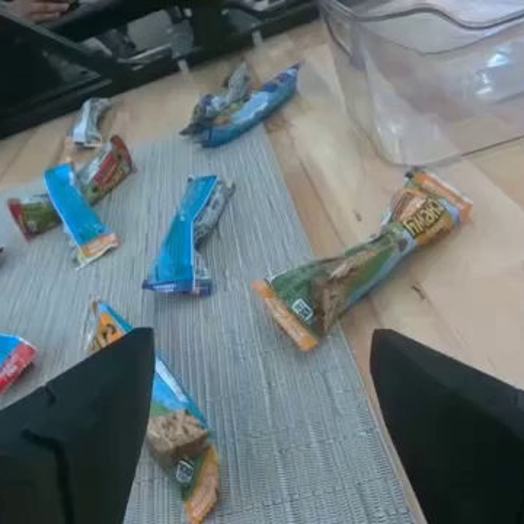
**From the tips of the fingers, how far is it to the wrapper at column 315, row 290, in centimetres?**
13.7

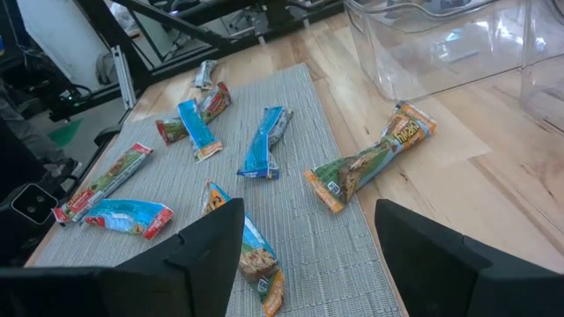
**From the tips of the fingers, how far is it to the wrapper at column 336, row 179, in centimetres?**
13.6

